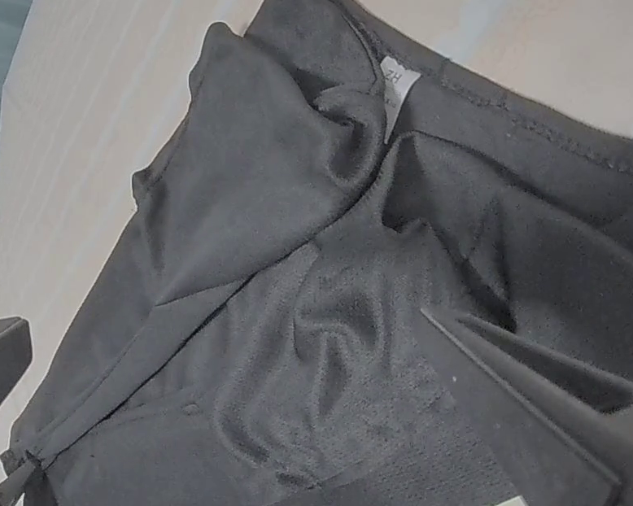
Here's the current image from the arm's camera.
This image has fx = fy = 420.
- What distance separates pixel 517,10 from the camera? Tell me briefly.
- Depth: 4.9 in.
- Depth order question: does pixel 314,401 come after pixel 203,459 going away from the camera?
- No.
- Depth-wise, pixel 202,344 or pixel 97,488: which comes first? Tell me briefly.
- Pixel 202,344 is closest.
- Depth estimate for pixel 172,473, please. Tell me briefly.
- Maybe 9.4 in.
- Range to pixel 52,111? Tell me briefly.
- Approximately 21.3 in.
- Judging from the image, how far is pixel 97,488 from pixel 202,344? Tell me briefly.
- Best guess: 8.1 in.
